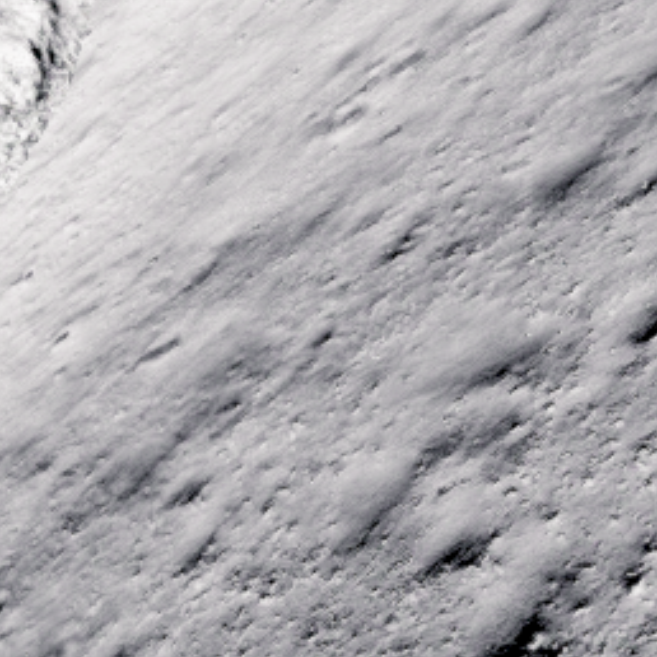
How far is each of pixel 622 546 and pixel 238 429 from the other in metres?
5.34

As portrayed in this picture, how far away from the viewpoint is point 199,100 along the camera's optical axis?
18.3m

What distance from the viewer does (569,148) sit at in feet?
29.6

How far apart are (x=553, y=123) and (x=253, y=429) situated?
481 cm

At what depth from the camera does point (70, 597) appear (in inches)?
364

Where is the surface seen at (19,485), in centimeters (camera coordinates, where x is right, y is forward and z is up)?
(-438, 1256, -237)

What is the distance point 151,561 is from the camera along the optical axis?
862 centimetres

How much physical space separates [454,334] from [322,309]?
97.1 inches

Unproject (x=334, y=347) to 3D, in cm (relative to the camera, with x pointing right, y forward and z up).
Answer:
(11, 921, -26)

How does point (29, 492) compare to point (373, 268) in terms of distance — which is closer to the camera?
point (373, 268)

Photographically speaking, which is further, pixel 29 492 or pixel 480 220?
pixel 29 492

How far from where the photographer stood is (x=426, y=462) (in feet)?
22.5

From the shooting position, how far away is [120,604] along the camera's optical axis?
332 inches

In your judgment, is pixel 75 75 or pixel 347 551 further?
pixel 75 75

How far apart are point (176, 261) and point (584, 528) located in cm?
1018

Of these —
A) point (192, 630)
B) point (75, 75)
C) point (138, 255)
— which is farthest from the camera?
point (75, 75)

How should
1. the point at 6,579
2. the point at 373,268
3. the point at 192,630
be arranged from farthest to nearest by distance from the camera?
the point at 6,579 > the point at 373,268 > the point at 192,630

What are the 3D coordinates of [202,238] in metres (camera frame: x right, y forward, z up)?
(-1.88, 14.15, 1.28)

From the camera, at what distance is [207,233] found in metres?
14.2

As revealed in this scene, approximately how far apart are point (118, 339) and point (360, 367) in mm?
6301

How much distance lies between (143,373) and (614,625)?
893 centimetres

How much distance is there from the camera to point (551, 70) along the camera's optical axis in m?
10.5

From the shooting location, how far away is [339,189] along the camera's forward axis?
476 inches
